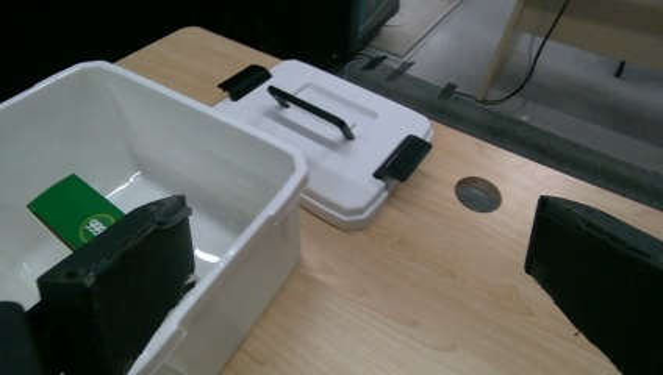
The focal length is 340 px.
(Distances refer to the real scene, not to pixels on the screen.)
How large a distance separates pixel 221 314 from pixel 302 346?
0.292ft

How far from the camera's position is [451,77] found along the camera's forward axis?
1.563 m

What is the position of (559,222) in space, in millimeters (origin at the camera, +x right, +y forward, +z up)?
(51, 76, -8)

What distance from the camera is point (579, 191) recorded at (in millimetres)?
369

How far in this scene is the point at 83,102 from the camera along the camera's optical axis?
296 mm

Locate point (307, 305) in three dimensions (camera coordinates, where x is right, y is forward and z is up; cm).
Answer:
(-2.0, 29.0, -10.1)

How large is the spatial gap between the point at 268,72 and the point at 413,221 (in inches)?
10.35

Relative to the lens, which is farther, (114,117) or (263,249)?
(114,117)

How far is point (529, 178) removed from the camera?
0.379 meters

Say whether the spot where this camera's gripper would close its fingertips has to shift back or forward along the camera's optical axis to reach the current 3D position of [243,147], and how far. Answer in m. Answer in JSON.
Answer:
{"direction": "forward", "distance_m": 0.142}

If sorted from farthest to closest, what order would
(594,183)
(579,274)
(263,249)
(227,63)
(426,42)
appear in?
(426,42)
(594,183)
(227,63)
(263,249)
(579,274)

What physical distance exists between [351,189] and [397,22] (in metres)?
1.820

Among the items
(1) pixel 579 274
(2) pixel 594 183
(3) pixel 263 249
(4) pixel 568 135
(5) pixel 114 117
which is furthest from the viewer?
(4) pixel 568 135

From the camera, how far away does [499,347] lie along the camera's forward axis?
270mm

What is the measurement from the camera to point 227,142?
26.2 cm

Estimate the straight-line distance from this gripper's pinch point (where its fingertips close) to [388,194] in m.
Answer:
0.248

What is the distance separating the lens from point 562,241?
0.249ft

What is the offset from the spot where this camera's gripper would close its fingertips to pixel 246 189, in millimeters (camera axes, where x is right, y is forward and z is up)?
(-82, 180, 4)

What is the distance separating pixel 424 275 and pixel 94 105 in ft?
1.098

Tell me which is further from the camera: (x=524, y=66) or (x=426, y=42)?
(x=426, y=42)

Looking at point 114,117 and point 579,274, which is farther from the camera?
point 114,117

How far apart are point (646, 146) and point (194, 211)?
5.426 feet

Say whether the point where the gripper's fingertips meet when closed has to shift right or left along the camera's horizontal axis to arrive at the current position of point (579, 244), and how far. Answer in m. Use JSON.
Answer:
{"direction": "right", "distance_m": 0.044}

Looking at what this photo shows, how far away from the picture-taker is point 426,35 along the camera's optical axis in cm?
179.4

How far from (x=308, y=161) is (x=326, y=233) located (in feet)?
0.254

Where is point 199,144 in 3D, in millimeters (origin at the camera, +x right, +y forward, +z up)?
(-112, 288, 36)

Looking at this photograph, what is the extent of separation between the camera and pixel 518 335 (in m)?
0.276
